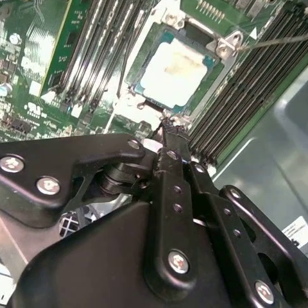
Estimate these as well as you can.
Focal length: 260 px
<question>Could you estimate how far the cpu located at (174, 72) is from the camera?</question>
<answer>About 199 mm</answer>
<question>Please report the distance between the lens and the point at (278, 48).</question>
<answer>About 195 mm</answer>
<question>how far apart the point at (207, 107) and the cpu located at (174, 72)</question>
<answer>About 46 mm</answer>
